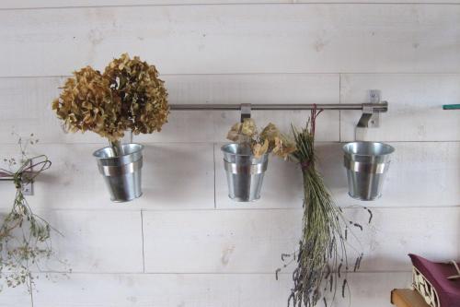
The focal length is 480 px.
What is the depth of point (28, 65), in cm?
122.6
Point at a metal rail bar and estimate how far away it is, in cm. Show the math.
Pixel: (289, 107)
Edge pixels: (171, 107), (386, 107)
Size in pixels = 386 - 171 = 215 px
Actual size ≈ 52.3 cm
Distance from the camera = focal length × actual size / size in pixels = 480 × 52.3 / 215 = 116.8 cm
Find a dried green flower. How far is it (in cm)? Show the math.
Pixel: (260, 139)
Edge pixels: (230, 128), (294, 149)
Size in pixels = √((294 - 230)² + (149 - 128)²) = 67 px
Actual size ≈ 15.4 cm
Distance from the camera = focal length × actual size / size in pixels = 480 × 15.4 / 67 = 110.3 cm
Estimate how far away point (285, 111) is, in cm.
121.9
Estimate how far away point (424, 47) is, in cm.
119.7
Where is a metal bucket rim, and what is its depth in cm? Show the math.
Pixel: (385, 145)
Edge pixels: (342, 148), (394, 149)
Size in pixels = √((394 - 342)² + (149 - 148)²) = 52 px
Actual size ≈ 12.4 cm
Distance from the camera = focal length × actual size / size in pixels = 480 × 12.4 / 52 = 114.5 cm
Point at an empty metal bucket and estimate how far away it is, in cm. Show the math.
Pixel: (366, 168)
Edge pixels: (362, 199), (370, 142)
Size in pixels = √((370 - 362)² + (199 - 142)²) = 58 px
Actual size ≈ 13.3 cm
Distance from the camera = focal length × actual size / size in pixels = 480 × 13.3 / 58 = 110.1 cm
